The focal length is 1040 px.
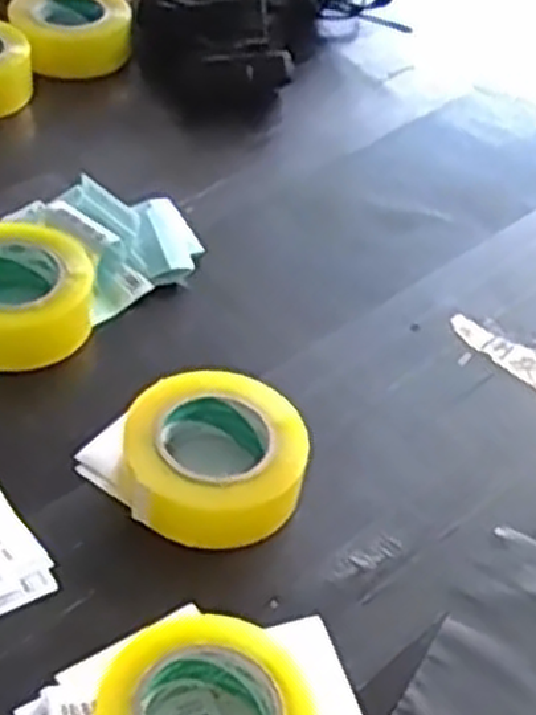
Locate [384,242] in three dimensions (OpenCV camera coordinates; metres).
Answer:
(0.104, -0.101, 0.963)

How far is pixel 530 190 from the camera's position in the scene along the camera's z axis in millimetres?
1047

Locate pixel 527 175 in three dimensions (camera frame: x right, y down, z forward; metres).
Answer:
(0.254, -0.176, 1.062)

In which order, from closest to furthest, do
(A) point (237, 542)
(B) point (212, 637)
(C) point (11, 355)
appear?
(B) point (212, 637) < (A) point (237, 542) < (C) point (11, 355)

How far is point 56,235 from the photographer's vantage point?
0.85m

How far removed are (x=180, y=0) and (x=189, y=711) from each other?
0.78 metres

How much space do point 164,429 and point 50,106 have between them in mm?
516

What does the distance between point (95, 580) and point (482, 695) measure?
0.846ft

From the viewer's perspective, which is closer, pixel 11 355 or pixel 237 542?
pixel 237 542

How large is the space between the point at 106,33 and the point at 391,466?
61.4 centimetres

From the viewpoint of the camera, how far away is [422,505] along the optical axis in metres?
0.74

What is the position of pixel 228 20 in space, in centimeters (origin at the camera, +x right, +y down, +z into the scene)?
(-4.3, -34.7, 111.9)

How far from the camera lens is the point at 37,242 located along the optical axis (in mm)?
850

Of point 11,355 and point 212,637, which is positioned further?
point 11,355

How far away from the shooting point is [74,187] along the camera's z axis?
0.92 meters

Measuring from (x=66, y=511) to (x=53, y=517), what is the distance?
0.01 meters

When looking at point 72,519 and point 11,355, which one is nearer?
point 72,519

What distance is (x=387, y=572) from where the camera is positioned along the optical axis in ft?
2.28

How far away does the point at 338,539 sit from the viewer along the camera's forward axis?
2.321 ft

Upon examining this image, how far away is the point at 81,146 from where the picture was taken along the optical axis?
41.61 inches

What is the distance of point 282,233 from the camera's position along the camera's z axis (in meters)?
0.96

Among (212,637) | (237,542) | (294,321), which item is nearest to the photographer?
(212,637)

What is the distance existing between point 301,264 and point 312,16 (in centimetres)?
39.8
